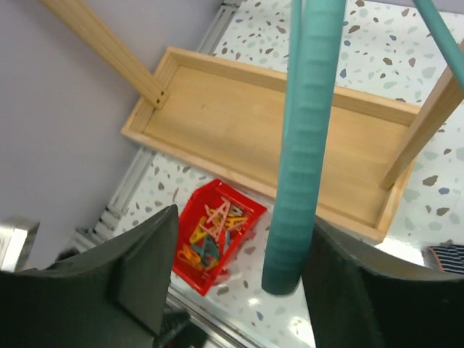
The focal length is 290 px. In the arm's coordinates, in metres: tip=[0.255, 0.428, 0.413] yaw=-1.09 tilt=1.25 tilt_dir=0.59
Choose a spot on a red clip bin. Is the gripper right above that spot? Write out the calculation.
Red clip bin: pixel (212, 196)
Where the gripper would land: (306, 263)
Offset right in the image ≈ -0.164 m
Offset up in the image ≈ 0.127 m
Image right, in the arm's axes = (cos(yaw), sin(yaw)) = (cos(-1.09), sin(-1.09)) = (0.462, -0.887)
Image up, in the arm's axes = (-sin(yaw), cos(yaw)) = (0.887, 0.462)
Move = offset right * image right + offset up * image up = -0.164 * (0.462, -0.887) + 0.127 * (0.887, 0.462) = (0.037, 0.204) m
New position = tip + move = (0.255, 0.428) + (0.037, 0.204) = (0.292, 0.632) m
Distance to move = sqrt(0.037^2 + 0.204^2) = 0.207 m
Lined up (within 0.02 m)? 0.207 >= 0.02, so no
